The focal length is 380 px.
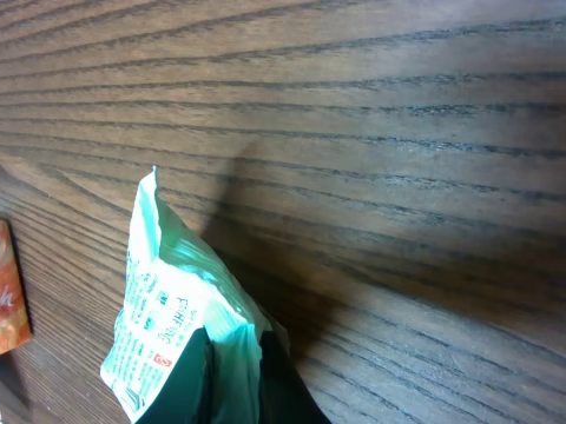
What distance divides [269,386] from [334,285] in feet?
0.17

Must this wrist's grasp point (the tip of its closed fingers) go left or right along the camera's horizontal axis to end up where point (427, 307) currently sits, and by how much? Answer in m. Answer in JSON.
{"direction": "right", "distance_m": 0.048}

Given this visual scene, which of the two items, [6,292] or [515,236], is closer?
[515,236]

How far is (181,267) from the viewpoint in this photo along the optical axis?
3.73 inches

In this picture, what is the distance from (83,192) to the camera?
0.16 metres

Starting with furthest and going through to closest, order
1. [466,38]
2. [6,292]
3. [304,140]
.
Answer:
1. [6,292]
2. [304,140]
3. [466,38]

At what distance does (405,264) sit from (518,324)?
28 mm

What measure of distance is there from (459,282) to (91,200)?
142mm

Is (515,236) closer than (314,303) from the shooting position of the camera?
Yes

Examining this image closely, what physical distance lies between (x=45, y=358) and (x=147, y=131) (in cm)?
16.8

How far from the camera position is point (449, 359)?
10.4 cm

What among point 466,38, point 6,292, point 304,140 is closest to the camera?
point 466,38

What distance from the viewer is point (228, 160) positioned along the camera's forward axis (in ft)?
0.40

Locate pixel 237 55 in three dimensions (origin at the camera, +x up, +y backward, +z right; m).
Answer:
(0.046, -0.112, -0.014)

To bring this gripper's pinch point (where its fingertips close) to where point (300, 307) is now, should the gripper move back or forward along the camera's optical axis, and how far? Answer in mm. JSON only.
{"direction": "forward", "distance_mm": 27}

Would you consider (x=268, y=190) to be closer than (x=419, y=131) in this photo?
No

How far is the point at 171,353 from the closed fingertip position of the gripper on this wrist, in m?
0.02

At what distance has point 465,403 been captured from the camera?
0.10 metres

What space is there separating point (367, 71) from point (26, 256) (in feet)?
0.66

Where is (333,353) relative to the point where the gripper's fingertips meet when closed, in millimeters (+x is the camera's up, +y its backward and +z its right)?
(-9, -26, 26)

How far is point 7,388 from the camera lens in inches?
9.85

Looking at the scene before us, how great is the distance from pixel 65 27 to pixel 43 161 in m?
0.06

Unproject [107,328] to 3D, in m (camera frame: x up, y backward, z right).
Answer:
(-0.056, -0.175, -0.084)

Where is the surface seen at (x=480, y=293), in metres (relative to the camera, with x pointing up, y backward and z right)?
(-0.020, -0.097, 0.047)

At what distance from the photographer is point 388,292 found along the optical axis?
0.352 feet

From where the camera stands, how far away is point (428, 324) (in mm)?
104

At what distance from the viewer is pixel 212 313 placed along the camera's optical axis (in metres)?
0.09
